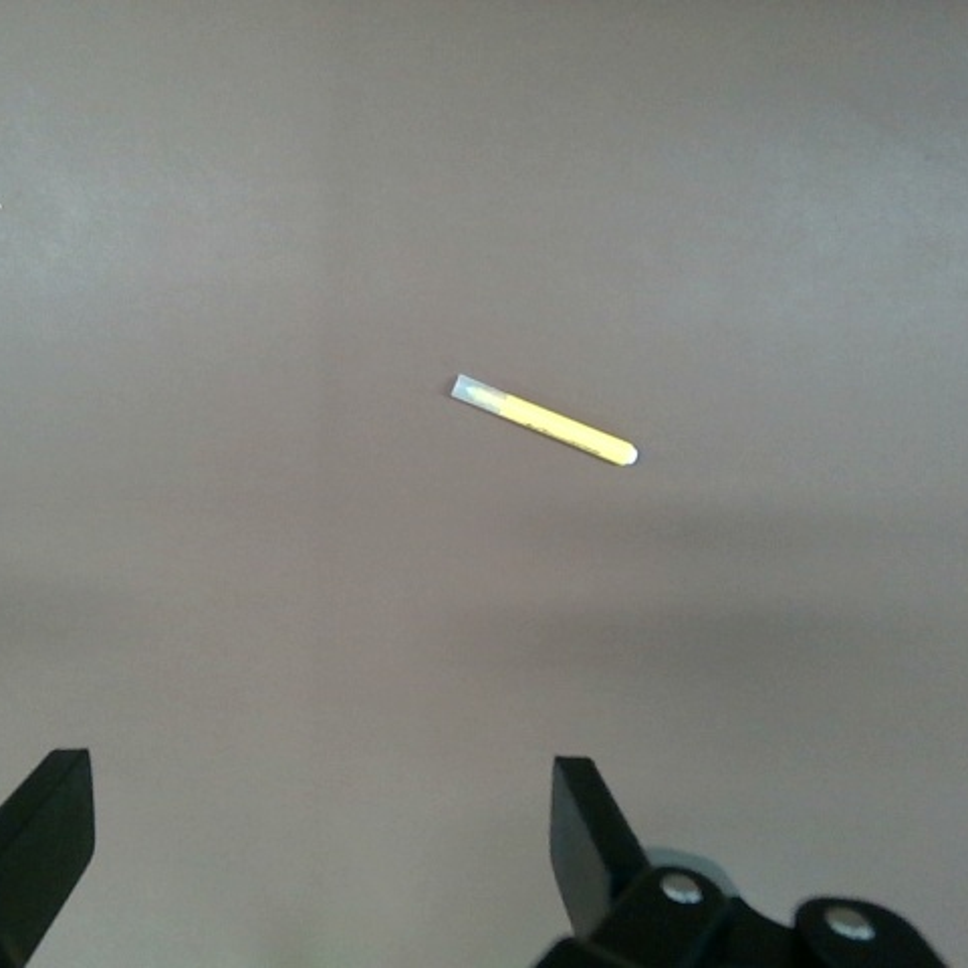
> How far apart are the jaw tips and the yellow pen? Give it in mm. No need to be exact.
Approximately 390 millimeters.
